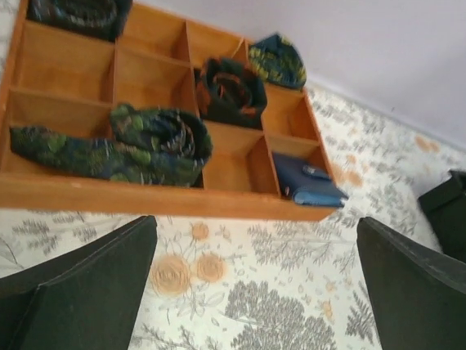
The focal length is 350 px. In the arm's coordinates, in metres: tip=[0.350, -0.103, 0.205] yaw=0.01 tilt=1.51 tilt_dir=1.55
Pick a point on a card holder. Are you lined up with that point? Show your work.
Card holder: at (306, 182)
Going straight down, the gripper lands at: (147, 325)
Error right in the picture ~ 0.130 m
Error up in the picture ~ 0.150 m
Picture right, in the arm's axes = (cos(yaw), sin(yaw)) = (cos(0.01), sin(0.01)) = (1.000, 0.010)
Picture up, in the arm's axes = (-sin(yaw), cos(yaw)) = (-0.010, 1.000)
Move = error right * picture right + error up * picture up = 0.130 * (1.000, 0.010) + 0.150 * (-0.010, 1.000) = (0.129, 0.151) m
New position = tip + move = (0.350, -0.103) + (0.129, 0.151) = (0.479, 0.048) m
Length of the move = sqrt(0.129**2 + 0.151**2) = 0.199 m
Lined up (within 0.02 m)? 0.199 >= 0.02, so no
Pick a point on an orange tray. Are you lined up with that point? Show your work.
Orange tray: at (118, 196)
Going straight down, the gripper lands at: (147, 325)
Error right in the picture ~ -0.050 m
Error up in the picture ~ 0.093 m
Picture right, in the arm's axes = (cos(yaw), sin(yaw)) = (cos(0.01), sin(0.01)) = (1.000, 0.010)
Picture up, in the arm's axes = (-sin(yaw), cos(yaw)) = (-0.010, 1.000)
Move = error right * picture right + error up * picture up = -0.050 * (1.000, 0.010) + 0.093 * (-0.010, 1.000) = (-0.051, 0.092) m
New position = tip + move = (0.350, -0.103) + (-0.051, 0.092) = (0.299, -0.011) m
Length of the move = sqrt((-0.051)**2 + 0.092**2) = 0.105 m
Lined up (within 0.02 m)? 0.105 >= 0.02, so no
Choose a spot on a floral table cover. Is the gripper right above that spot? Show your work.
Floral table cover: at (282, 315)
Going straight down, the gripper lands at: (147, 325)
Error right in the picture ~ 0.133 m
Error up in the picture ~ 0.026 m
Picture right, in the arm's axes = (cos(yaw), sin(yaw)) = (cos(0.01), sin(0.01)) = (1.000, 0.010)
Picture up, in the arm's axes = (-sin(yaw), cos(yaw)) = (-0.010, 1.000)
Move = error right * picture right + error up * picture up = 0.133 * (1.000, 0.010) + 0.026 * (-0.010, 1.000) = (0.133, 0.027) m
New position = tip + move = (0.350, -0.103) + (0.133, 0.027) = (0.483, -0.076) m
Length of the move = sqrt(0.133**2 + 0.027**2) = 0.136 m
Lined up (within 0.02 m)? 0.136 >= 0.02, so no
